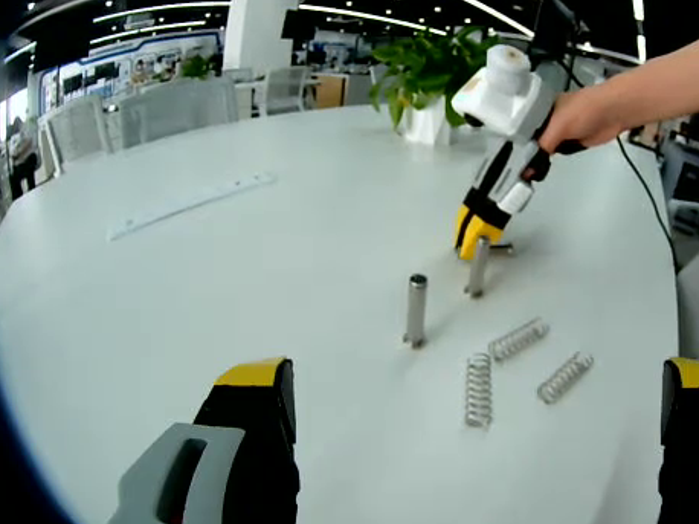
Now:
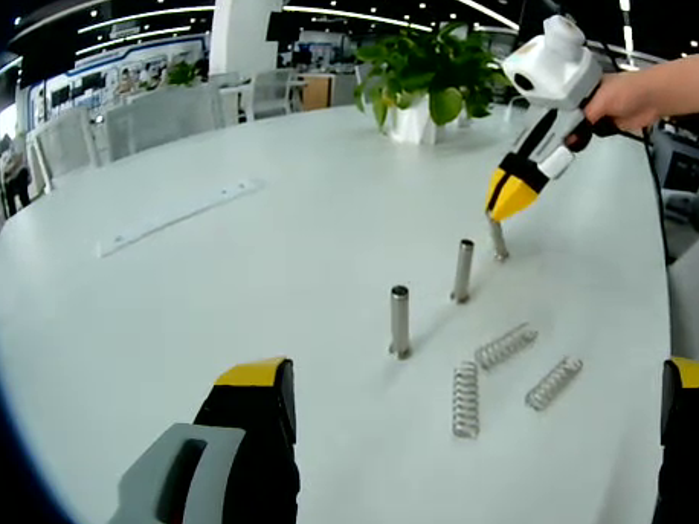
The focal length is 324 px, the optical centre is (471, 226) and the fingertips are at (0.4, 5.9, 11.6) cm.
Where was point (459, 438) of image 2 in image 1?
[471, 429]
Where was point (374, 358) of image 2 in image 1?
[386, 348]
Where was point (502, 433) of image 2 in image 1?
[513, 424]
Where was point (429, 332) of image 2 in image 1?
[442, 323]
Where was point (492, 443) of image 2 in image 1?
[502, 435]
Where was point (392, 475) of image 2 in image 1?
[402, 464]
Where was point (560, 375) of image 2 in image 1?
[572, 369]
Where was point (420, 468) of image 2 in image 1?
[430, 457]
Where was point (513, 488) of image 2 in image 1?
[522, 479]
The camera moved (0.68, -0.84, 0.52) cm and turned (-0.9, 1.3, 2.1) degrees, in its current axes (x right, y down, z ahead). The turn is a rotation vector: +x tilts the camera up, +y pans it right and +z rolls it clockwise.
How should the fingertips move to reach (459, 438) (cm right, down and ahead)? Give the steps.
In image 1: (471, 429)
Lens distortion: too large to triangulate
Depth by eye ≈ 16.3 cm
Right of the camera ≈ -0.7 cm
Down from the camera ≈ 12.7 cm
From the fingertips = (right, down, depth) - fingertips = (-0.7, 12.7, 16.3) - (0.4, 5.9, 11.6) = (-1.1, 6.8, 4.7) cm
Is that point where the fingertips would close? no
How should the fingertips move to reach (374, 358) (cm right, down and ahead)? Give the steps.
In image 1: (386, 348)
Lens distortion: too large to triangulate
Depth by eye ≈ 20.9 cm
Right of the camera ≈ -6.9 cm
Down from the camera ≈ 9.3 cm
From the fingertips = (right, down, depth) - fingertips = (-6.9, 9.3, 20.9) - (0.4, 5.9, 11.6) = (-7.3, 3.4, 9.3) cm
Is that point where the fingertips would close? no
